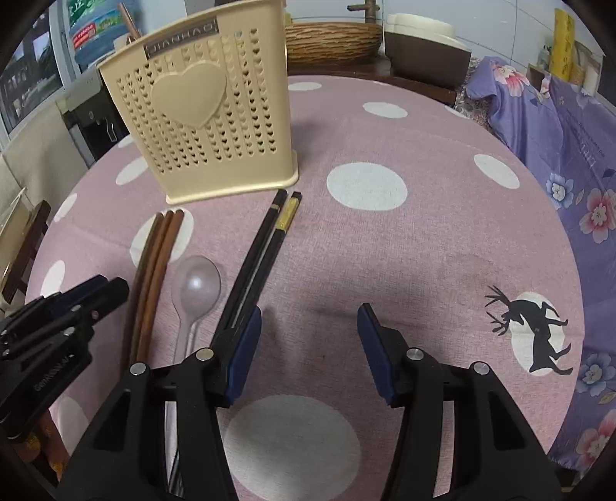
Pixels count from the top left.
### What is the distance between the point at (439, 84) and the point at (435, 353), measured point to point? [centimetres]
61.5cm

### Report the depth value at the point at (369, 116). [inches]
11.2in

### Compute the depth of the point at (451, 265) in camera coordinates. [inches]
5.6in

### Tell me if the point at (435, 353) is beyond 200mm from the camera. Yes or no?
No

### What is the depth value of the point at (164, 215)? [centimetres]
19.1cm

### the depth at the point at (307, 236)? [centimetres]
16.6cm

